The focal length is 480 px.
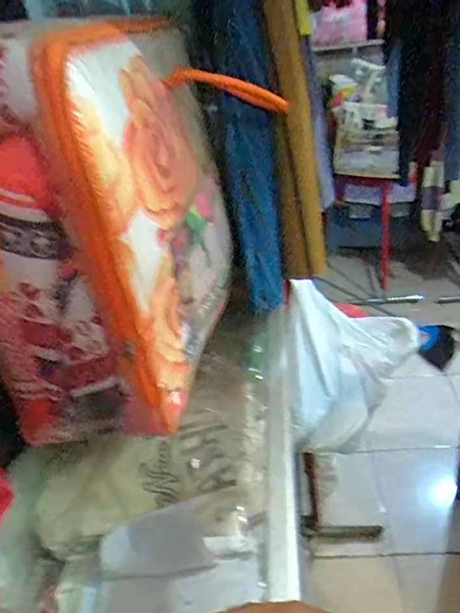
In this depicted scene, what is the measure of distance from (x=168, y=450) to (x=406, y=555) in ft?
3.808

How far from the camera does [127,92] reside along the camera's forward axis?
1.557 ft

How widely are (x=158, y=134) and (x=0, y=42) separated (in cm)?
18.0

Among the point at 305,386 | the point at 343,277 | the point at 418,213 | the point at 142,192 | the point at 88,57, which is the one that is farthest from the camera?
the point at 343,277

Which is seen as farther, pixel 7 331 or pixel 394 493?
pixel 394 493

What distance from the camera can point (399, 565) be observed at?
1517mm

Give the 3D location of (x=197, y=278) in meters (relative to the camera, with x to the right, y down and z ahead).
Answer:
(-0.041, -0.035, 0.599)

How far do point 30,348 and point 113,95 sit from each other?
0.274 metres

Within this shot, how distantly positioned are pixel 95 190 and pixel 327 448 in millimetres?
862

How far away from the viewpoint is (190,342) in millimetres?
602

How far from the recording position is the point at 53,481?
0.688 m

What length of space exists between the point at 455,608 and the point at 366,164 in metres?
1.908

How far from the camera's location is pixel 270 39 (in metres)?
0.664

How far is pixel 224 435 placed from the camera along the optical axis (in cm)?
72.0

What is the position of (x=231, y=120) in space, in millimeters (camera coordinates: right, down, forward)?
(3, -274, 701)

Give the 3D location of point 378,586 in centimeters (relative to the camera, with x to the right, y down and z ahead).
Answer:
(46.1, 86.6, 150.5)

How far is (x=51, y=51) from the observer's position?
1.233 feet

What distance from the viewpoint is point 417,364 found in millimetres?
2303

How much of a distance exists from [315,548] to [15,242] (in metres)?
1.411

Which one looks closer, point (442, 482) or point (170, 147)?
point (170, 147)

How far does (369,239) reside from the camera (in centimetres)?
281.2

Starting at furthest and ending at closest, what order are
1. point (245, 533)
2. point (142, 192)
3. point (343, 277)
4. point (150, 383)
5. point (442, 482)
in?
point (343, 277)
point (442, 482)
point (245, 533)
point (150, 383)
point (142, 192)
